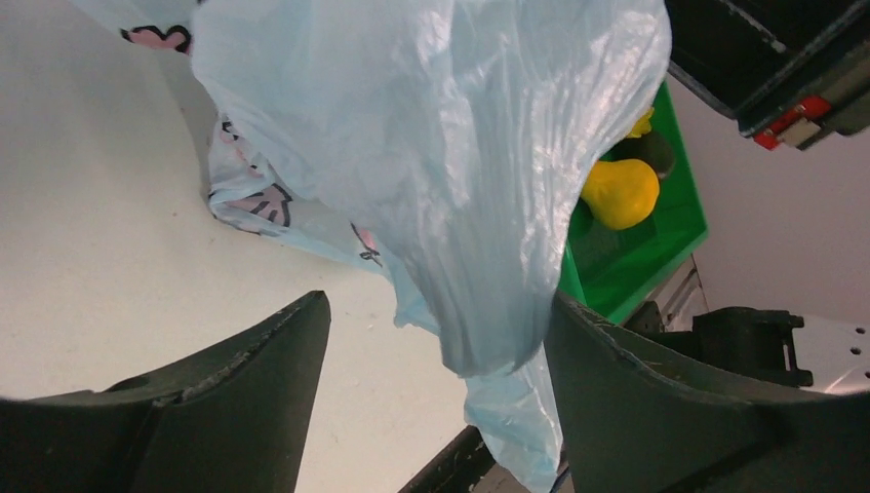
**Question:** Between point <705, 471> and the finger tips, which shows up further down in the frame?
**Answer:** point <705, 471>

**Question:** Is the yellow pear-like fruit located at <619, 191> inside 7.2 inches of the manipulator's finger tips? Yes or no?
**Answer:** no

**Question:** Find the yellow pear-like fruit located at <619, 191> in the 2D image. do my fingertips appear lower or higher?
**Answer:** lower

